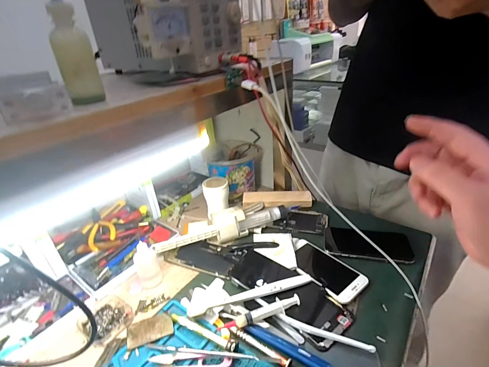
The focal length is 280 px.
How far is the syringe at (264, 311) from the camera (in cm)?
37.9
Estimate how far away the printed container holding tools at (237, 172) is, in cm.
67.2
